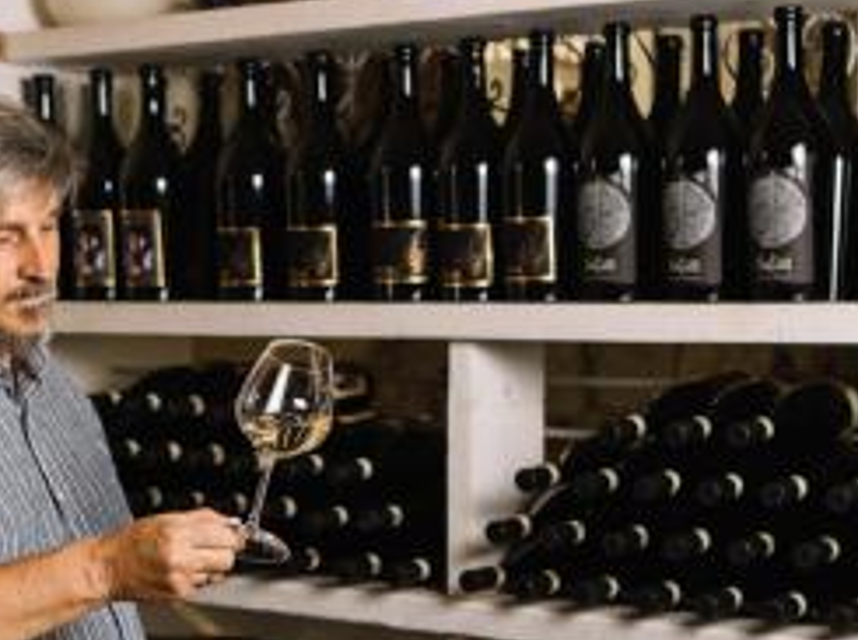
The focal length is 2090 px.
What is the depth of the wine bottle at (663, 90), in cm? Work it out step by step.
Endpoints: (670, 33), (661, 148)
True size ~ 13.9 cm
Size in the image = sqrt((670 - 661)**2 + (148 - 33)**2) = 115 px
Depth = focal length * true size / size in the image = 2090 * 13.9 / 115 = 252.6 cm
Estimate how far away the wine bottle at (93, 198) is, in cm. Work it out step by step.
Endpoints: (100, 69), (91, 300)
True size ~ 32.8 cm
Size in the image = sqrt((100 - 91)**2 + (300 - 69)**2) = 231 px
Depth = focal length * true size / size in the image = 2090 * 32.8 / 231 = 296.8 cm
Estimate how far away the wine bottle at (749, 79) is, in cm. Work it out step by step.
Endpoints: (753, 27), (744, 147)
True size ~ 14.1 cm
Size in the image = sqrt((753 - 744)**2 + (147 - 27)**2) = 120 px
Depth = focal length * true size / size in the image = 2090 * 14.1 / 120 = 245.6 cm
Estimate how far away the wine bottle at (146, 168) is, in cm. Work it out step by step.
Endpoints: (152, 65), (150, 301)
True size ~ 33.4 cm
Size in the image = sqrt((152 - 150)**2 + (301 - 65)**2) = 236 px
Depth = focal length * true size / size in the image = 2090 * 33.4 / 236 = 295.8 cm
